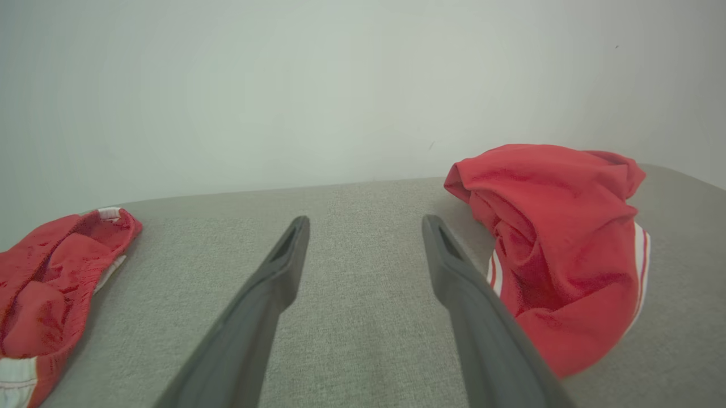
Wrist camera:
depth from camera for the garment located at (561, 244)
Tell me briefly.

Estimated at 18.7 centimeters.

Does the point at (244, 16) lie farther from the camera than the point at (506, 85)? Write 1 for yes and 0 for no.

0

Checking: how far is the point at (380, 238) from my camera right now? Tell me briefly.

It's about 27.9 centimeters away.

